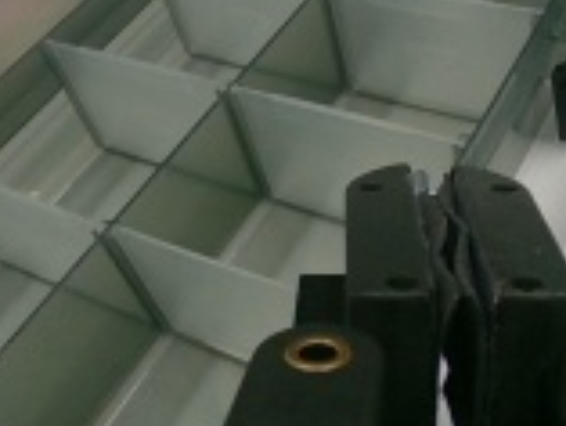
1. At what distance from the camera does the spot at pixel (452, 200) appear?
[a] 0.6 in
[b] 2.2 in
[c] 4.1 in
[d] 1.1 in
c
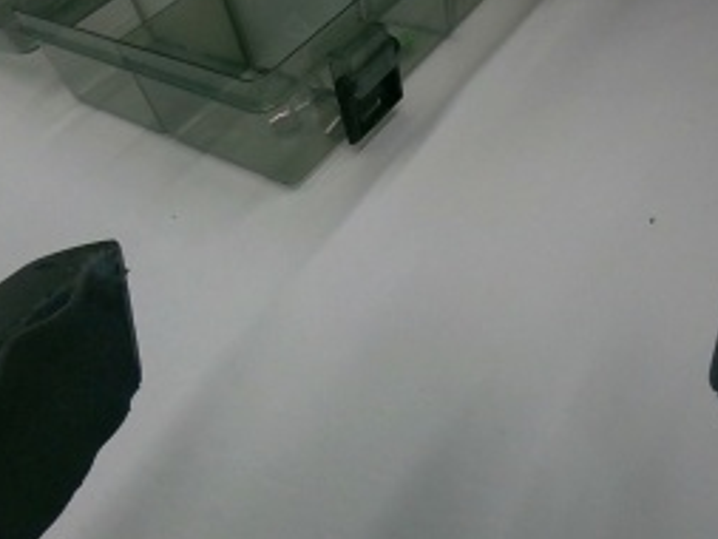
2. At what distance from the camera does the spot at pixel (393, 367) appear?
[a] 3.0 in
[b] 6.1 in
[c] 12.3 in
b
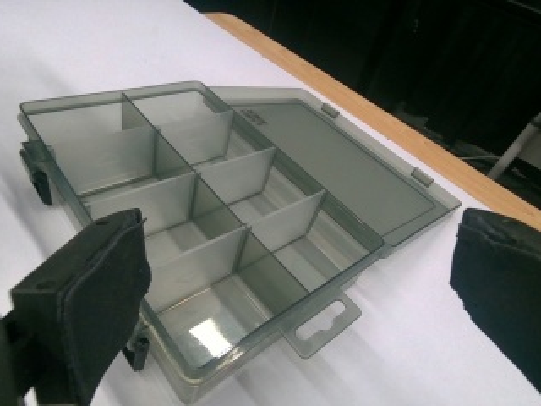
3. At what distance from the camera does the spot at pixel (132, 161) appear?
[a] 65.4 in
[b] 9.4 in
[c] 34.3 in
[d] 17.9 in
b
